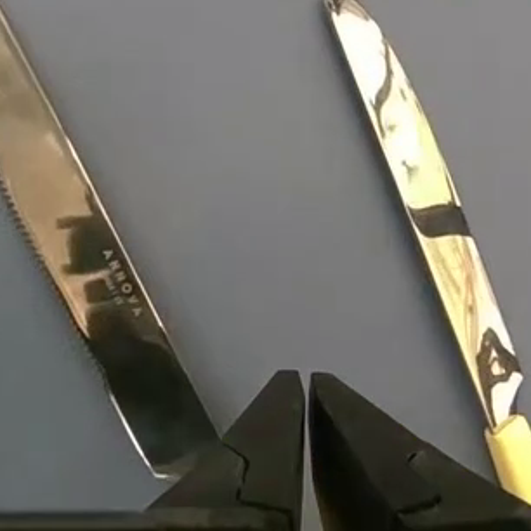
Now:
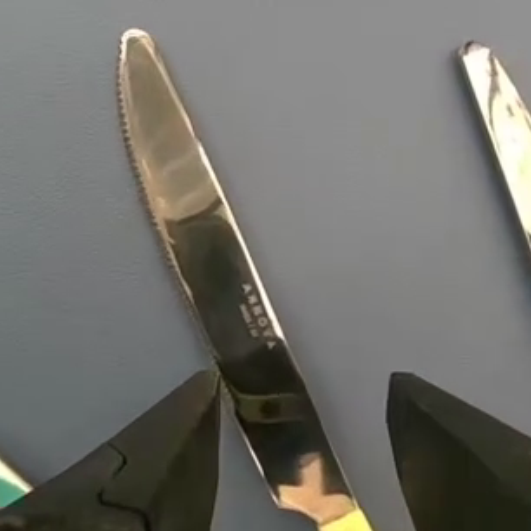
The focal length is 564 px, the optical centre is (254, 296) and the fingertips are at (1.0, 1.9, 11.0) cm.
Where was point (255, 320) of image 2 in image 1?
[119, 286]
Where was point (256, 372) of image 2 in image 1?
[121, 340]
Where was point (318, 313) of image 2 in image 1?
[187, 277]
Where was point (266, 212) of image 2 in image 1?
[127, 176]
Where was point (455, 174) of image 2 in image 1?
[329, 138]
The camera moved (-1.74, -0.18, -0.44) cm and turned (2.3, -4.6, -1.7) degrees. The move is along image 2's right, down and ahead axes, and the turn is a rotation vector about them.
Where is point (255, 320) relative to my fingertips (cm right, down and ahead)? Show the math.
Match in image 1: (119, 286)
Lens distortion: small
With the camera's turn undone = (119, 286) rotated by (-2.3, 4.6, 1.7) degrees = (166, 305)
Disparity in x = 166 - 255 = -89 px
Pixels from centre = 166 - 254 = -88 px
Depth = (focal length · move right - pixels from centre · move ahead) / disparity = (564 · (-1.74) - (-88) · (-0.44)) / (-89) = (-981.36 - 38.72) / (-89) = -1020.08 / (-89) = 11.5 cm
Right of the camera = (x - centre x) · depth / focal length = (255 - 254) · 11.5 / 564 = 0.0 cm
Down from the camera = (y - centre y) · depth / focal length = (320 - 296) · 11.5 / 564 = 0.5 cm
Offset = (right, down, depth) - fingertips = (0.0, 0.5, 11.5) - (1.0, 1.9, 11.0) = (-1.0, -1.4, 0.5) cm
Would the fingertips close on that exact spot? maybe
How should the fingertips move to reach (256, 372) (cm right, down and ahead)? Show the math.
Match in image 1: (121, 340)
Lens distortion: small
With the camera's turn undone = (121, 340) rotated by (-2.3, 4.6, 1.7) degrees = (166, 359)
Disparity in x = 166 - 256 = -90 px
Pixels from centre = 166 - 254 = -88 px
Depth = (focal length · move right - pixels from centre · move ahead) / disparity = (564 · (-1.74) - (-88) · (-0.44)) / (-90) = (-981.36 - 38.72) / (-90) = -1020.08 / (-90) = 11.3 cm
Right of the camera = (x - centre x) · depth / focal length = (256 - 254) · 11.3 / 564 = 0.0 cm
Down from the camera = (y - centre y) · depth / focal length = (372 - 296) · 11.3 / 564 = 1.5 cm
Offset = (right, down, depth) - fingertips = (0.0, 1.5, 11.3) - (1.0, 1.9, 11.0) = (-1.0, -0.4, 0.3) cm
Would the fingertips close on that exact spot? yes
